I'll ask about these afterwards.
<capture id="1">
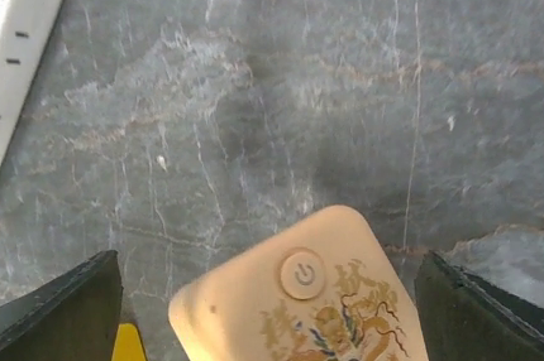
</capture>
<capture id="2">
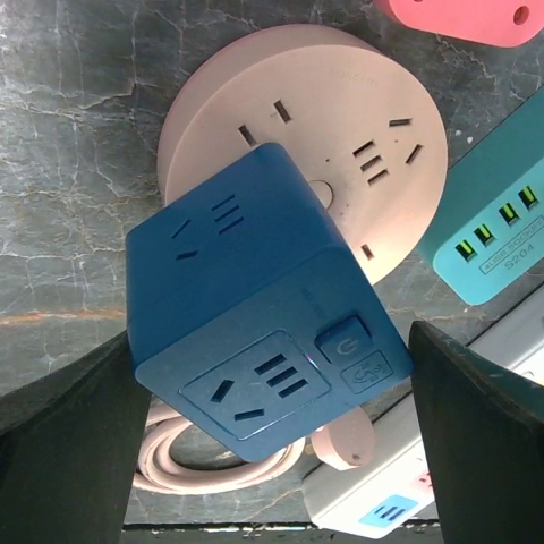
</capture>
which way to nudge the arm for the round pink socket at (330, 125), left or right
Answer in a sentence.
With respect to the fingers, the round pink socket at (330, 125) is located on the right.

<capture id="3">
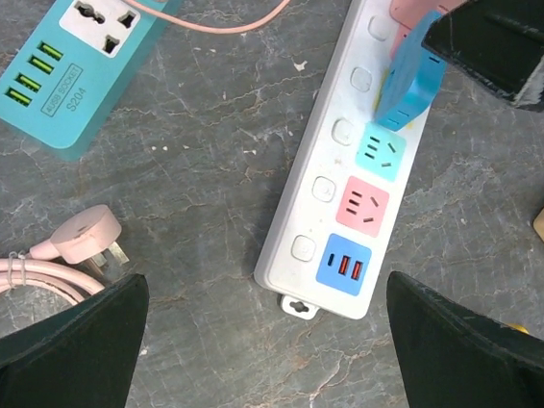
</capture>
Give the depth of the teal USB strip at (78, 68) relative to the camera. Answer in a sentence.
The range from the camera to the teal USB strip at (78, 68) is 23.2 cm.

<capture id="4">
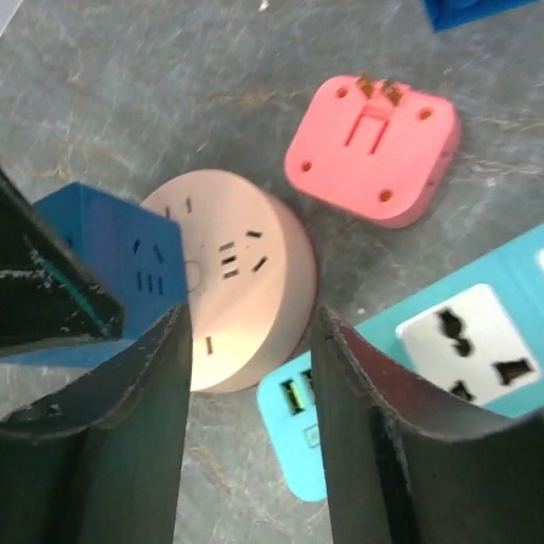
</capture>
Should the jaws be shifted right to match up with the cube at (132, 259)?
nope

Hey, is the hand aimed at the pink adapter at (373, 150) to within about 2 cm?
nope

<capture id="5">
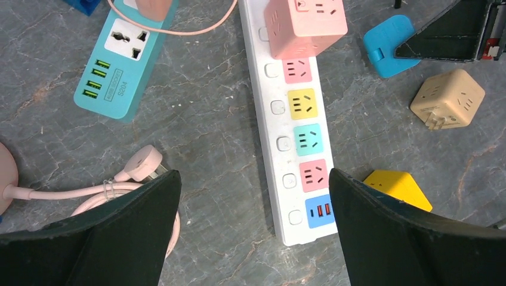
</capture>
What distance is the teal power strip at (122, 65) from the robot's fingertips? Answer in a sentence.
From the end effector fingertips to the teal power strip at (122, 65) it is 18.9 cm.

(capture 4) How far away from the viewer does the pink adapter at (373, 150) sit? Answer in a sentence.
The camera sees the pink adapter at (373, 150) at a depth of 21.6 cm.

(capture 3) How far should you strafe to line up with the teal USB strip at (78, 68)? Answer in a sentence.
Measured left/right from the fingertips, the teal USB strip at (78, 68) sits 10.5 cm to the left.

